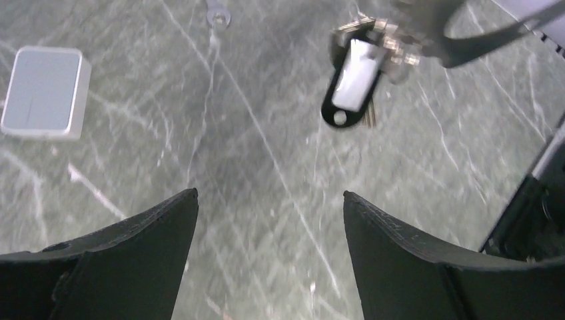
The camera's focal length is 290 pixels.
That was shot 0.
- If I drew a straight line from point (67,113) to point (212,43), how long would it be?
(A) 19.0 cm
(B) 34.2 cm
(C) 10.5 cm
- A
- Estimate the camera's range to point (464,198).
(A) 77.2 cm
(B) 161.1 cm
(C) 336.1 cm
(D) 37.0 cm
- D
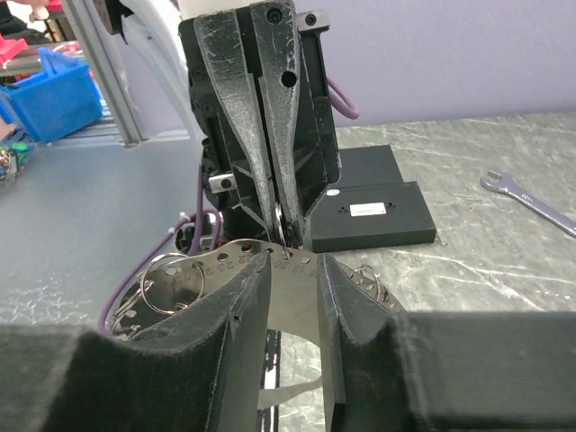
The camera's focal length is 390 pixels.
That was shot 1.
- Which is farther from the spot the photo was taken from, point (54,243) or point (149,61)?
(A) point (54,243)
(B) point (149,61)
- A
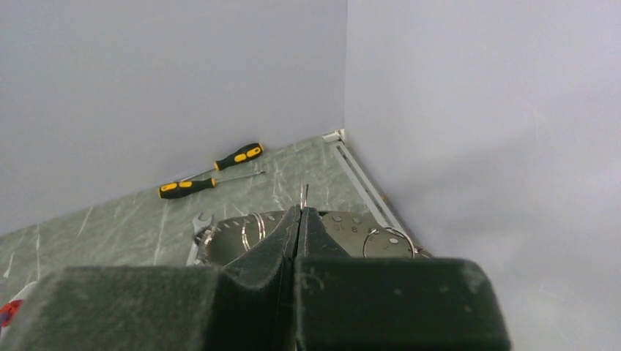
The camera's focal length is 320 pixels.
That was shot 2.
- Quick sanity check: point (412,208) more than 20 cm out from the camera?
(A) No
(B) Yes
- B
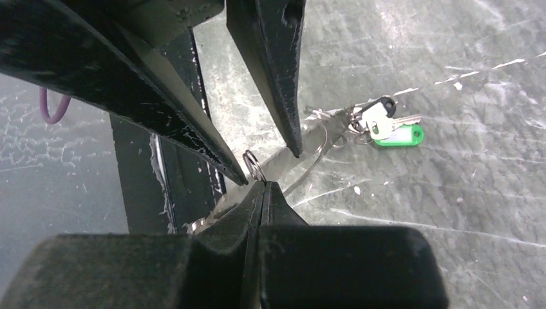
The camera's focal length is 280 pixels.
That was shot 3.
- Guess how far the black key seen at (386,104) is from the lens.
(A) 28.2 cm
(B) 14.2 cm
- A
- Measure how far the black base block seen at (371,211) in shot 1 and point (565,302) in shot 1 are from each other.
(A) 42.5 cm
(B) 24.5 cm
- B
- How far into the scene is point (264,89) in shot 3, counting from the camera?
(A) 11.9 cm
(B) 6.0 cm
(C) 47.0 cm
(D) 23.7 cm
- A
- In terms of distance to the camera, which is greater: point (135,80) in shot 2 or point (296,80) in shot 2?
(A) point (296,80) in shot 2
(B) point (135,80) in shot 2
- A
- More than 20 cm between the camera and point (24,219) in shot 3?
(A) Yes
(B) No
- A
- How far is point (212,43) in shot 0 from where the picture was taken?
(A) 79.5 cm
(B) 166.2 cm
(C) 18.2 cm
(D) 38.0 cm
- D
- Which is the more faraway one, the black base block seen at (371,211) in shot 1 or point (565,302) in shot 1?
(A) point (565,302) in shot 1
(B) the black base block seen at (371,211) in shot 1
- B
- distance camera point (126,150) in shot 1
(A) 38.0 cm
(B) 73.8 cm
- B
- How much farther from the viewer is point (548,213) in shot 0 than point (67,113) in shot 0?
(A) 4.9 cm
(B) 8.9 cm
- A
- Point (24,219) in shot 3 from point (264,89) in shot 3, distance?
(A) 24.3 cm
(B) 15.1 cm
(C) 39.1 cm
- C
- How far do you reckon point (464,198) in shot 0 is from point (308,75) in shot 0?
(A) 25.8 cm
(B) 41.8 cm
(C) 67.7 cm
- A
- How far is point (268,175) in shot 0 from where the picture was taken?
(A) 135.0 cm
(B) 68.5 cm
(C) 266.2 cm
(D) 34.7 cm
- D
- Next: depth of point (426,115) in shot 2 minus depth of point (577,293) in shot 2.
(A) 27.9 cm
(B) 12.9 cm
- B
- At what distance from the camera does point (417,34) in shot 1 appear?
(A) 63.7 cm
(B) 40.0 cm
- A
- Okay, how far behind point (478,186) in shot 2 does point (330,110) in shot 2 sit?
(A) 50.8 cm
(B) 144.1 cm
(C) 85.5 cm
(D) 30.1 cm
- D
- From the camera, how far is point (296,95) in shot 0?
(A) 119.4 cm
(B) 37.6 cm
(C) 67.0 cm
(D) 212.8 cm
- B
